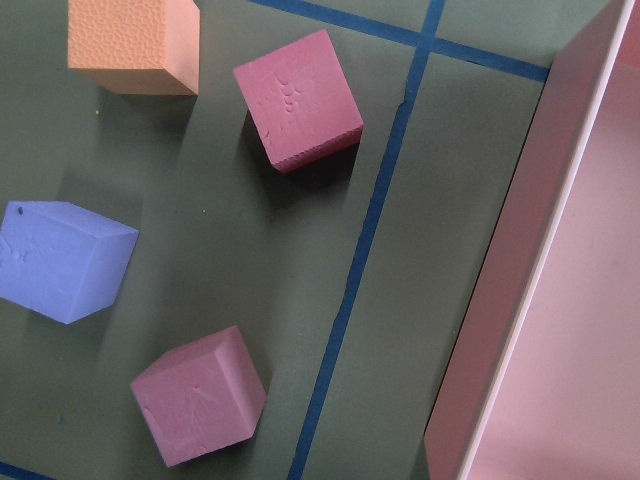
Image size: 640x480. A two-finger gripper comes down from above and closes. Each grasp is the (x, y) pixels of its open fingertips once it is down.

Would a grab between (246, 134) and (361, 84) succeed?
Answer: Yes

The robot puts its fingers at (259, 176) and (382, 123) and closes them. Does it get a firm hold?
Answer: Yes

